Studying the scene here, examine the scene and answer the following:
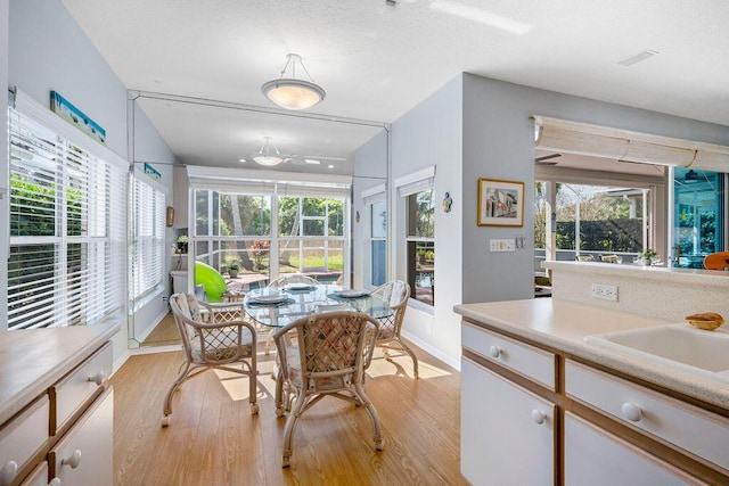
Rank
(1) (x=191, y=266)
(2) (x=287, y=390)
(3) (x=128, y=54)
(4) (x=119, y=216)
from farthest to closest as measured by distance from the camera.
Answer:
1. (1) (x=191, y=266)
2. (4) (x=119, y=216)
3. (3) (x=128, y=54)
4. (2) (x=287, y=390)

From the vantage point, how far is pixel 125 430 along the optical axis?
7.02 feet

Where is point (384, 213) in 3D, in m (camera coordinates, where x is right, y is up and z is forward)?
(0.28, 0.42, 4.91)

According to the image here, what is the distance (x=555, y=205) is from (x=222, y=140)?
5135 millimetres

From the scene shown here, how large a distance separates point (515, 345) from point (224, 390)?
91.8 inches

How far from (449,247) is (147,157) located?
12.8 feet

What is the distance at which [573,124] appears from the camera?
11.8 ft

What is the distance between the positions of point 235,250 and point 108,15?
119 inches

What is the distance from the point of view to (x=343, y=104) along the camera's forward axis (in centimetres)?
395

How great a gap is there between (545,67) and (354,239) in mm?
3456

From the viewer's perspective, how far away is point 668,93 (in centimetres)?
360

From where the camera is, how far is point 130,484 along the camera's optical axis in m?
1.68

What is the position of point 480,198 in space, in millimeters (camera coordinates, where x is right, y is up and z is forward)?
(1091, 419, 3242)

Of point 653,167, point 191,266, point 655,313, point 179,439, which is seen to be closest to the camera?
point 655,313

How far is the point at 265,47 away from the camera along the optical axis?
2750 millimetres

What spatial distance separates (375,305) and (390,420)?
31.0 inches

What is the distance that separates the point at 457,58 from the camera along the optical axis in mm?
2930

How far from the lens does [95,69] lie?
281cm

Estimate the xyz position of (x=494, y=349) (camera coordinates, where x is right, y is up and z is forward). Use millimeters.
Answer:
(533, -437, 1403)

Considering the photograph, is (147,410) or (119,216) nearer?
(147,410)

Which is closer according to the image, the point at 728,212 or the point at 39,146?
the point at 39,146

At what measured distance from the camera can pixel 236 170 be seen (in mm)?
4816

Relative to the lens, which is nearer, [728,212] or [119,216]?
[119,216]
